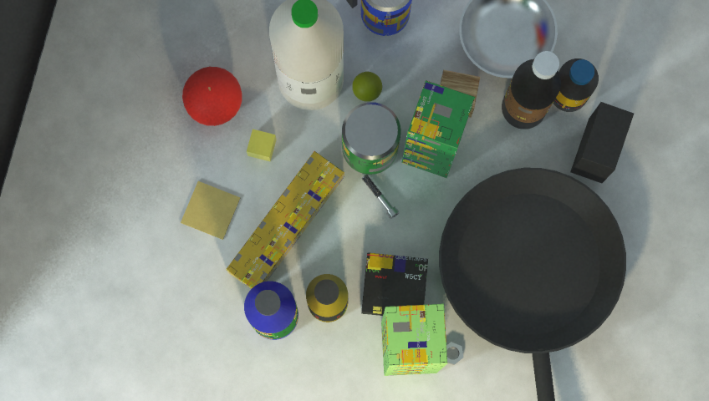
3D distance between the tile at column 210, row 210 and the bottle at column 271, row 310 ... 0.25 m
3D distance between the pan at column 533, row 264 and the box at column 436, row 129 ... 0.27 m
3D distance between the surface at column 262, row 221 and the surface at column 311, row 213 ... 0.06 m
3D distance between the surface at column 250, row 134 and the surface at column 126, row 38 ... 0.21 m
